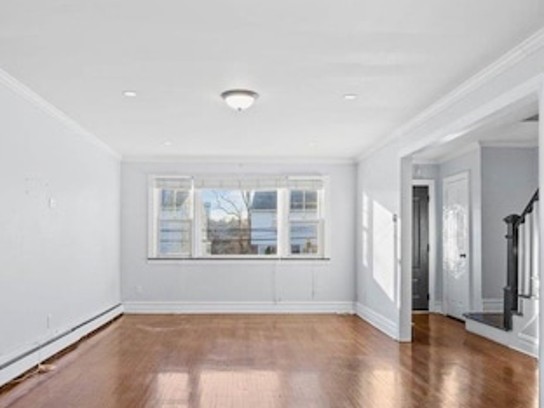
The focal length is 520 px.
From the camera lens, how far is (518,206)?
7.57 m

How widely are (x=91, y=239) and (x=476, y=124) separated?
15.2 feet

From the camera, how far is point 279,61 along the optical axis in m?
3.90

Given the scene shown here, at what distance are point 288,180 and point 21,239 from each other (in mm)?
4691

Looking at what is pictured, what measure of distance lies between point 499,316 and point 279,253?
329 cm

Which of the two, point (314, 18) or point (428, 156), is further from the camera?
point (428, 156)

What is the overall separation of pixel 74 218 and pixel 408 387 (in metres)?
4.01

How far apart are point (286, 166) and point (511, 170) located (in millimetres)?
3278

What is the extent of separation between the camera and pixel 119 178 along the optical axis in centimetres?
808

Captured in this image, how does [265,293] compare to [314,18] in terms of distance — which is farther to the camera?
[265,293]

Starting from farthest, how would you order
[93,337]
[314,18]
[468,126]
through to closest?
[93,337]
[468,126]
[314,18]

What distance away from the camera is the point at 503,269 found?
7619mm

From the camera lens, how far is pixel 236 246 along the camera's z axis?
27.3 ft

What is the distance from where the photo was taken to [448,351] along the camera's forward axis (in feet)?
18.5

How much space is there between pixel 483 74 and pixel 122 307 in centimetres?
610

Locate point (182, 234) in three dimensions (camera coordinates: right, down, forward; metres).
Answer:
(-1.46, 0.50, 8.24)

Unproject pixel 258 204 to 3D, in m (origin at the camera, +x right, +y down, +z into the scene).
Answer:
(-0.23, 0.03, 8.42)

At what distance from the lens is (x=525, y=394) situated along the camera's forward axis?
4037mm

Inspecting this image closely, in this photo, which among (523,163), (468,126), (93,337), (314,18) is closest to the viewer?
(314,18)

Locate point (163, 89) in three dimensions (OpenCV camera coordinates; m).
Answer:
(-0.96, -0.99, 4.57)

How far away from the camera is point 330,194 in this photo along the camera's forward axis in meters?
8.40

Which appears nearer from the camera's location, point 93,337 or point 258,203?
point 93,337

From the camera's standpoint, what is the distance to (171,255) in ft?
26.9
